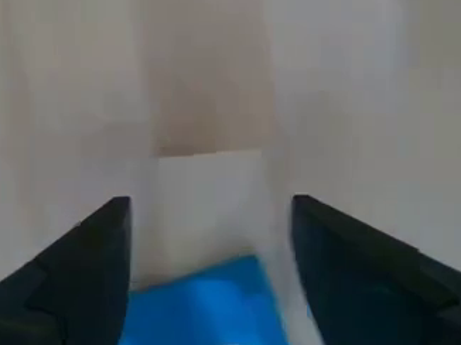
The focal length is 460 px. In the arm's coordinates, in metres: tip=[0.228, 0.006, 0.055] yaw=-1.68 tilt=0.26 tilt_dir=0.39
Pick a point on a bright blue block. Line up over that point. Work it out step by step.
Bright blue block: at (193, 303)
Spot straight below the gripper: (220, 163)
Gap right in the picture ≈ -0.009 m
Gap up in the picture ≈ -0.056 m
Picture right, in the arm's axes = (cos(yaw), sin(yaw)) = (cos(-1.68), sin(-1.68)) = (-0.109, -0.994)
Picture up, in the arm's axes = (-sin(yaw), cos(yaw)) = (0.994, -0.109)
Move = gap right * picture right + gap up * picture up = -0.009 * (-0.109, -0.994) + (-0.056) * (0.994, -0.109) = (-0.055, 0.015) m
Target = tip + move = (0.228, 0.006) + (-0.055, 0.015) = (0.173, 0.021) m
Distance to move = sqrt((-0.055)^2 + 0.015^2) = 0.057 m
Lined up to begin with (within 0.02 m)? 0.057 >= 0.02, so no
